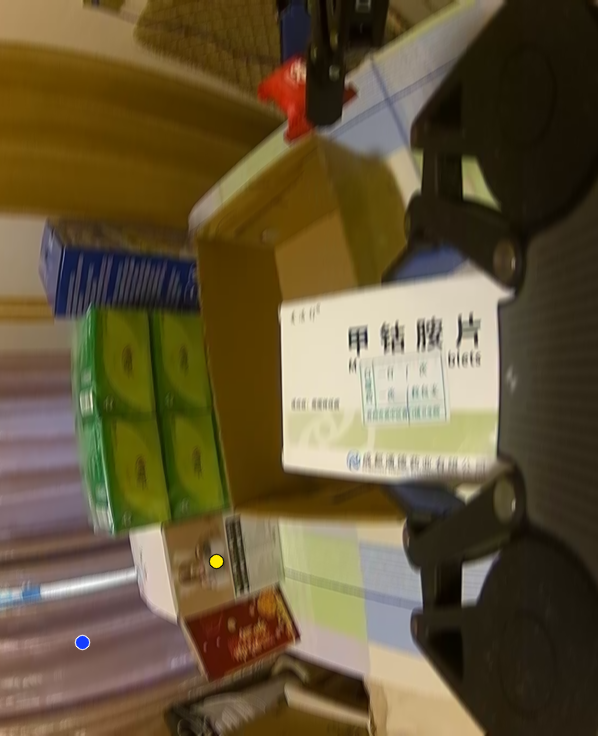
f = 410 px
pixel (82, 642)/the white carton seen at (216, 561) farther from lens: pixel (82, 642)
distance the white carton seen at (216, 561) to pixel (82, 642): 0.736m
